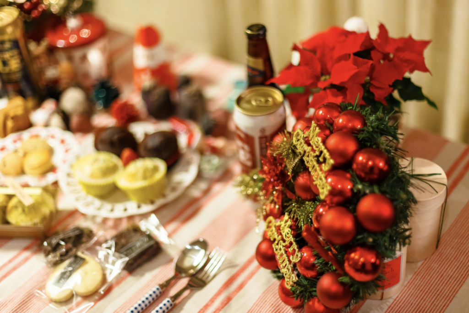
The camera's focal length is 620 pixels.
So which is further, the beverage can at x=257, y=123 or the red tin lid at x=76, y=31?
Between the red tin lid at x=76, y=31 and the beverage can at x=257, y=123, the one that lies farther from the camera is the red tin lid.

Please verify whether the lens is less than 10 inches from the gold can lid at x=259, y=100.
no

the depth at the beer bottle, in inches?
In this image, the depth of the beer bottle is roughly 30.4 inches.

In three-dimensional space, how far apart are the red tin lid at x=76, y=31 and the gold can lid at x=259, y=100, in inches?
The estimated distance from the gold can lid at x=259, y=100 to the red tin lid at x=76, y=31 is 15.7 inches.

